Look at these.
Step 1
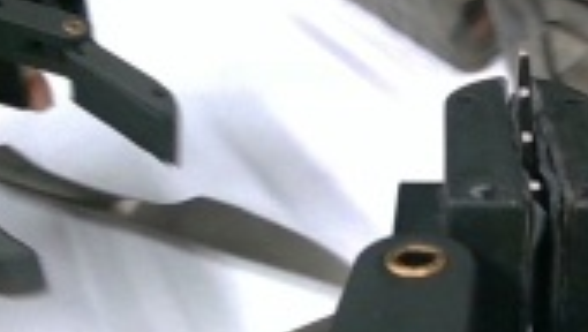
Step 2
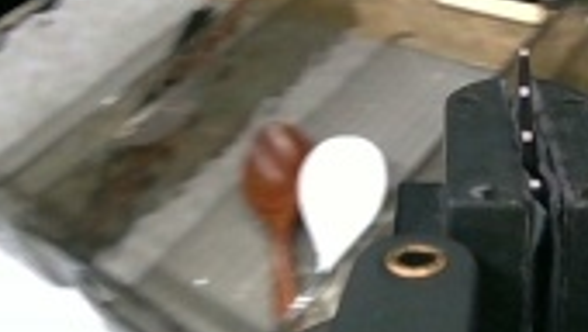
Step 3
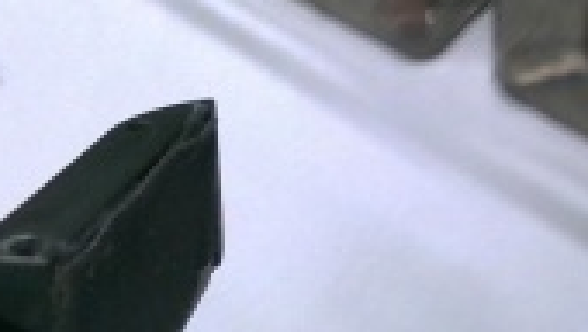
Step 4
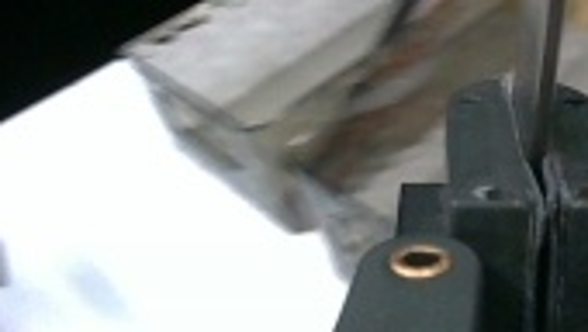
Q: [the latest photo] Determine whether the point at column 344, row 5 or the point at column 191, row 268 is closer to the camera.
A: The point at column 191, row 268
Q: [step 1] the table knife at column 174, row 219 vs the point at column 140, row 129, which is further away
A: The table knife at column 174, row 219
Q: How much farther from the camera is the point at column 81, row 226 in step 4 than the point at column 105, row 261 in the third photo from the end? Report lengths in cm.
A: 7.6cm
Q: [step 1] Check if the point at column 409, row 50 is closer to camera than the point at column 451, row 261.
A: No
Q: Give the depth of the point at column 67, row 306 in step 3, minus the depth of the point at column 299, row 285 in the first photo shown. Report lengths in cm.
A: -20.9cm
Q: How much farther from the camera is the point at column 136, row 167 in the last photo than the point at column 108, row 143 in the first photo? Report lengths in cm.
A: 14.2cm
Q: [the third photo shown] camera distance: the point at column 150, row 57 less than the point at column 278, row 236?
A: No
